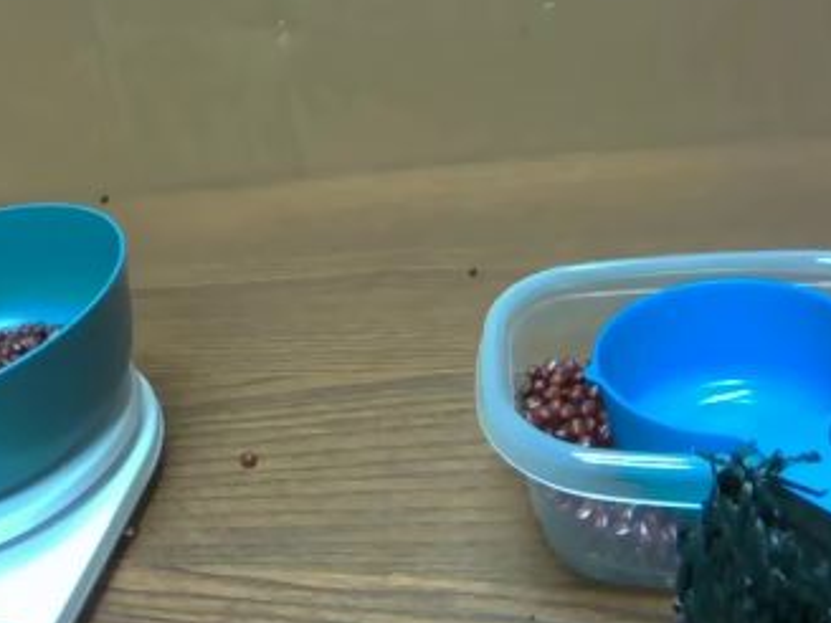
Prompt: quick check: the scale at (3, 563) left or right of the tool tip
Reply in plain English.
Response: The lateral correction needed for the scale at (3, 563) is to the left.

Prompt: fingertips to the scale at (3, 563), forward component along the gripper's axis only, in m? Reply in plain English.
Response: To be level with the scale at (3, 563), the gripper must still advance 0.154 meters.

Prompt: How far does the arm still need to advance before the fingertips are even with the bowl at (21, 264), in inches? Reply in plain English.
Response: Depth-wise, along the approach, the bowl at (21, 264) lies in front of the fingers by 11.9 inches.

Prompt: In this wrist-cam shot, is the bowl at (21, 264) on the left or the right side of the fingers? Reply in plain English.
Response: Aligning the TCP with the bowl at (21, 264) requires a shift to the left.

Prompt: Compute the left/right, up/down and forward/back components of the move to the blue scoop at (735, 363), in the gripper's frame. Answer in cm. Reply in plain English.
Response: The TCP reaches the blue scoop at (735, 363) after a tool-frame translation of 16.0 centimeters right, 10.8 centimeters down and 18.4 centimeters forward.

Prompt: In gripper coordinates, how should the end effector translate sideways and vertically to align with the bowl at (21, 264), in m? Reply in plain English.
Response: To center the bowl at (21, 264) on the tool axis, the gripper moves 0.149 meters left and 0.131 meters down.

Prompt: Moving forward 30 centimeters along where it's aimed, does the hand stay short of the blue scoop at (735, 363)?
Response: No

